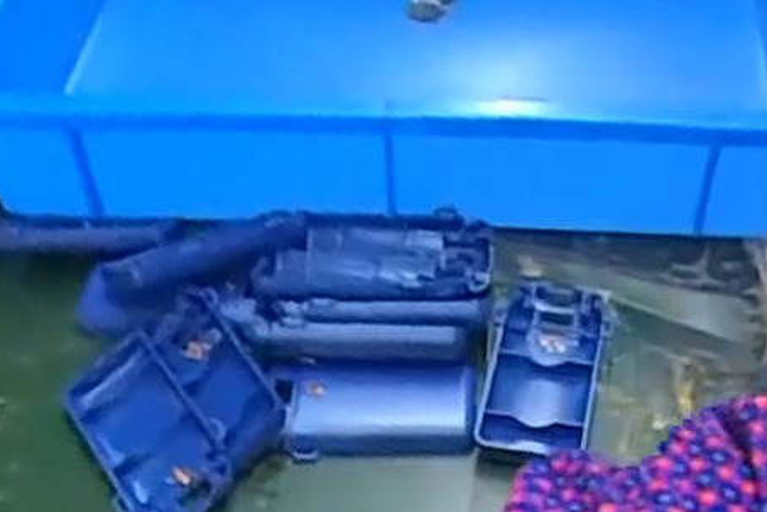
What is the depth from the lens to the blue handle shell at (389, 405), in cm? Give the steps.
Edges: (285, 410), (476, 410)
Physical size across the view ~ 8.3 cm
Size in the image = 476 - 285 = 191 px
Focal length ~ 1120 px
Distance from the camera = focal length * physical size / size in the image = 1120 * 8.3 / 191 = 48.7 cm
